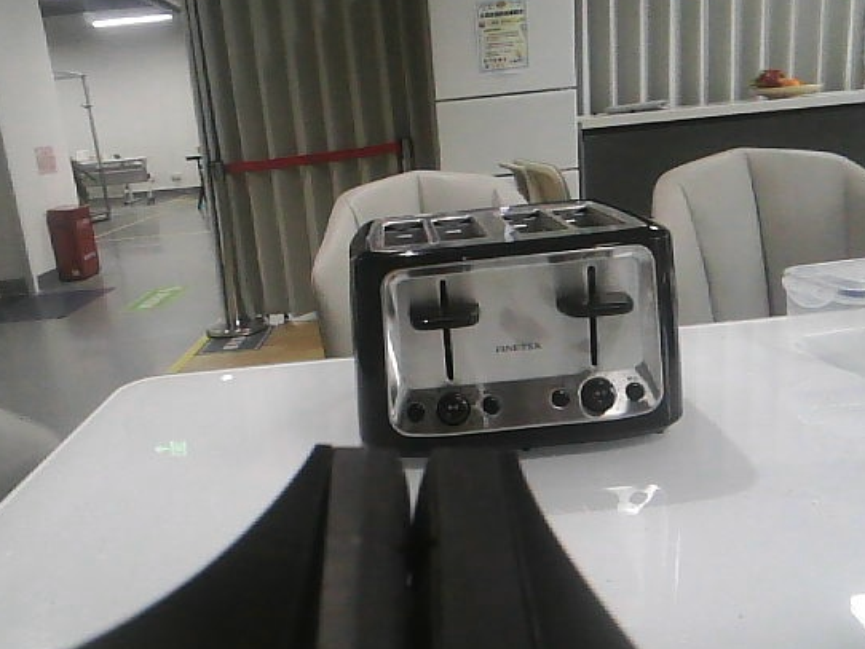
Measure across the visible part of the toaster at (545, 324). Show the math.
True size ≈ 24.4 cm
Opposite edges: (355, 337), (673, 316)
Apparent size = sqrt((673 - 355)^2 + (337 - 316)^2) = 319 px
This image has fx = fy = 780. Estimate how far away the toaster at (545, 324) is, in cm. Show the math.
Distance = focal length * true size / apparent size = 780 * 24.4 / 319 = 59.7 cm
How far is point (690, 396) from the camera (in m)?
0.701
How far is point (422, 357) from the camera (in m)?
0.595
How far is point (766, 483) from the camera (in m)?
0.538
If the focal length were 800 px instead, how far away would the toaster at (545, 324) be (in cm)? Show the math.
Distance = focal length * true size / apparent size = 800 * 24.4 / 319 = 61.2 cm
